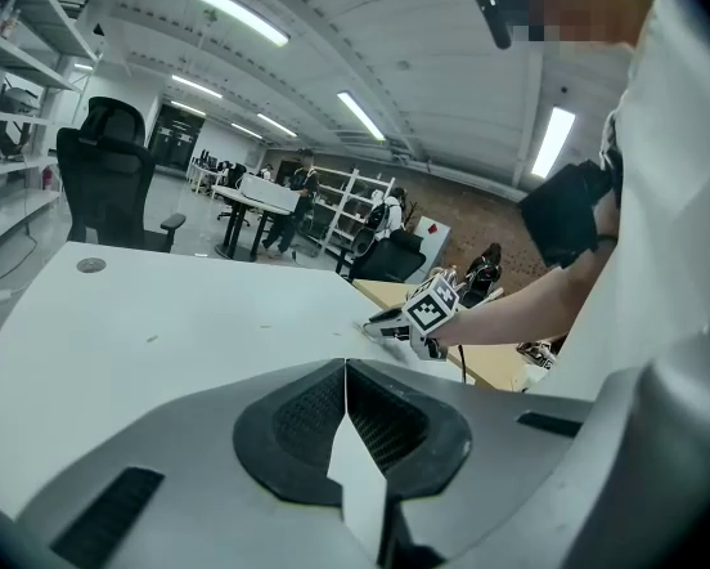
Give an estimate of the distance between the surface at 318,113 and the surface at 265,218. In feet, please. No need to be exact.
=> ~9 ft
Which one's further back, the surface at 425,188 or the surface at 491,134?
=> The surface at 425,188, by depth.
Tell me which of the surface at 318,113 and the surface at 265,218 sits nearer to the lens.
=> That's the surface at 265,218.
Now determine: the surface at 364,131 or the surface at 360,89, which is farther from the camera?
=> The surface at 364,131, it's more distant.
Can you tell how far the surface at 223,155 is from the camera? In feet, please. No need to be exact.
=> Close to 13 ft.
